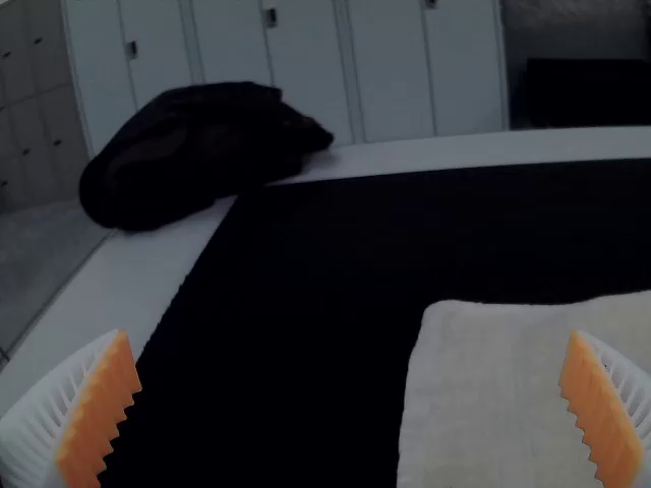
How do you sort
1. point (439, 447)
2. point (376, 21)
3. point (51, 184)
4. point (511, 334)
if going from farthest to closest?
point (51, 184), point (376, 21), point (511, 334), point (439, 447)

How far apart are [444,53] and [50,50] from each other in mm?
2832

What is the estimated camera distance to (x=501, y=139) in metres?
1.04

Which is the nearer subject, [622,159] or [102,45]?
[622,159]

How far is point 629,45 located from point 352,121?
2.26m

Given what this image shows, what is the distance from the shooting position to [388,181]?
84.7 centimetres

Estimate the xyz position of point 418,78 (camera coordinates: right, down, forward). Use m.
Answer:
(0.400, -1.106, 3.372)

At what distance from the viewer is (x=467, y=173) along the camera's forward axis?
84.0 centimetres

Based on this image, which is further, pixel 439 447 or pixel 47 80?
pixel 47 80

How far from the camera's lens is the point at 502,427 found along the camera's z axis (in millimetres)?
361

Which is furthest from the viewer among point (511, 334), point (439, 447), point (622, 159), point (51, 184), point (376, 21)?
point (51, 184)

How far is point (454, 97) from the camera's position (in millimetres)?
3414

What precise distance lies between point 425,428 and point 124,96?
12.226 feet

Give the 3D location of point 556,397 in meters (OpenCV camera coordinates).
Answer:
(0.149, 0.105, 0.378)

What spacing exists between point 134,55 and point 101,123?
22.90 inches

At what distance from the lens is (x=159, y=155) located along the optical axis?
78.9cm

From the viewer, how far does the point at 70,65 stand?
11.008 ft

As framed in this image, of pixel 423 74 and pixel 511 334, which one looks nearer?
pixel 511 334

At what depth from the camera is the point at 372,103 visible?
347.0cm

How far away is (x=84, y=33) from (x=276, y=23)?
1.43 meters

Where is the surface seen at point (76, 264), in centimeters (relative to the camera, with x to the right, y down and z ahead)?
(-156.2, 6.0, 279.3)

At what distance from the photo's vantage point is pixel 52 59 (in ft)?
10.91

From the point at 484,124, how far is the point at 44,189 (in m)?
3.38
